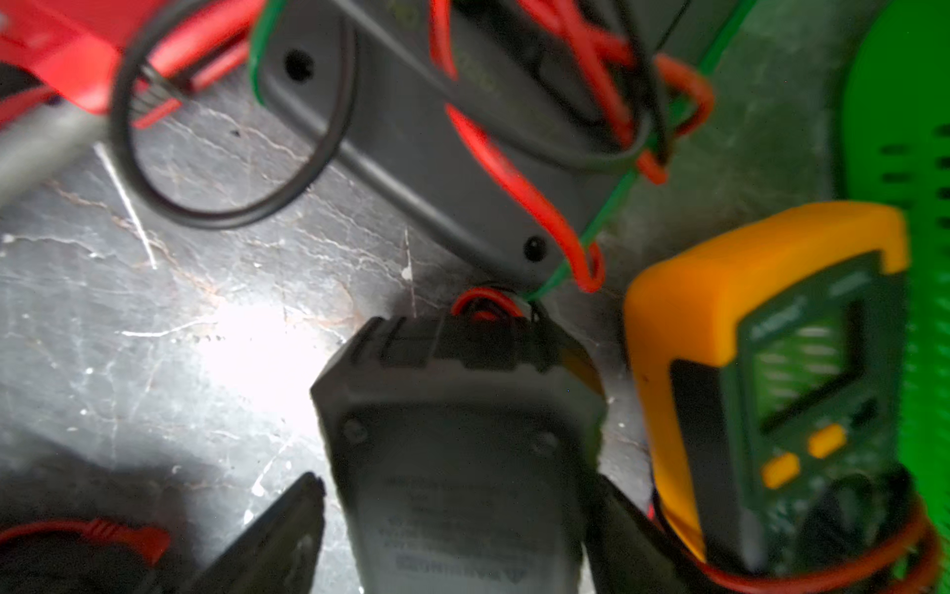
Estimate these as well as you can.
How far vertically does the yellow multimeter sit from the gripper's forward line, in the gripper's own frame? I'd say 0.051 m up.
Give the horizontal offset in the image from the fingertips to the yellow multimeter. 0.066 m to the right or so.
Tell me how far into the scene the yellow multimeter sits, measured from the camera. Looks like 0.073 m.
